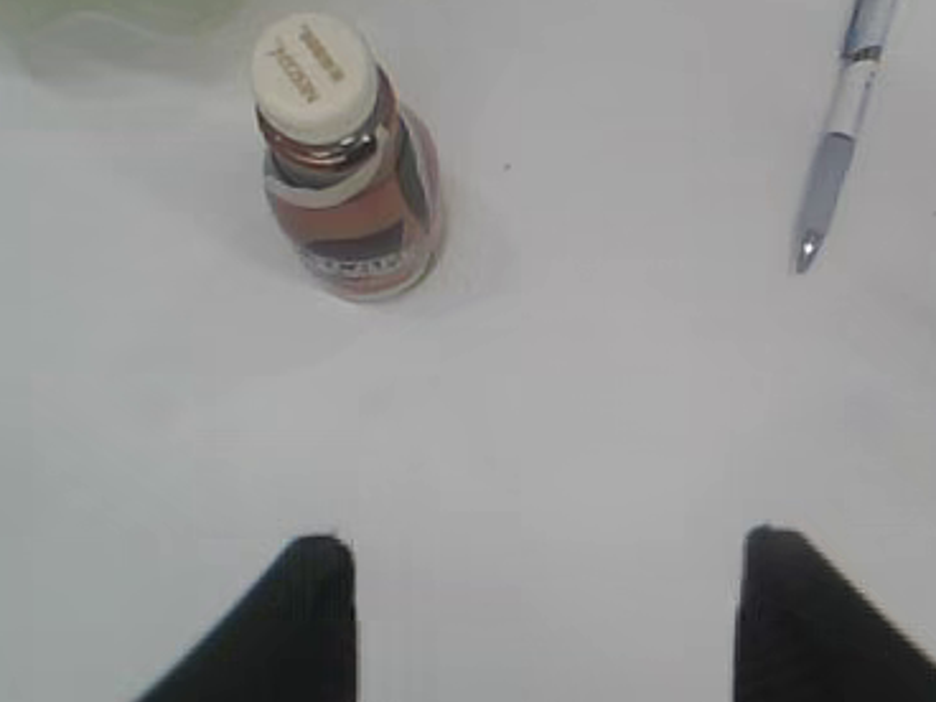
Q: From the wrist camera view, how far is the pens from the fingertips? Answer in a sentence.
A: The distance from the fingertips to the pens is 40.1 cm.
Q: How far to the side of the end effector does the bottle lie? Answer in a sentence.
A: With respect to the gripper tips, the lateral displacement of the bottle is 5.2 cm left.
